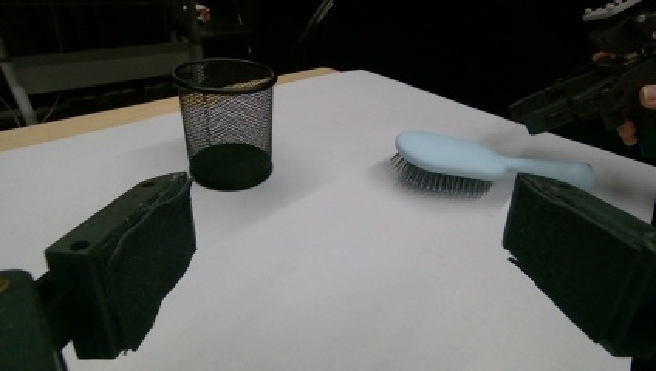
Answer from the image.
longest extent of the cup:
12.6 cm
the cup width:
7.5 cm
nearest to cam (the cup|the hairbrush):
the cup
